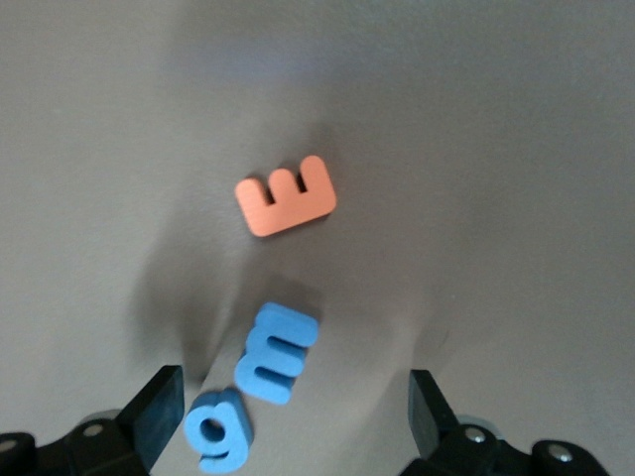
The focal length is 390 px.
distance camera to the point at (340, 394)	15.6 centimeters
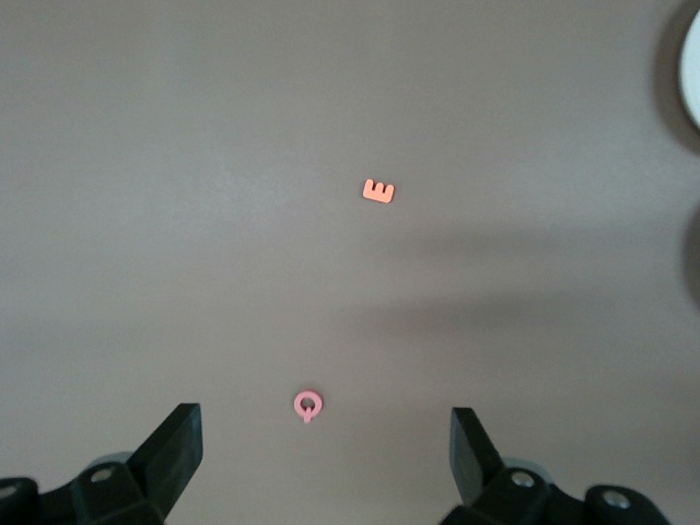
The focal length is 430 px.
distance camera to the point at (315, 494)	51.8 centimeters
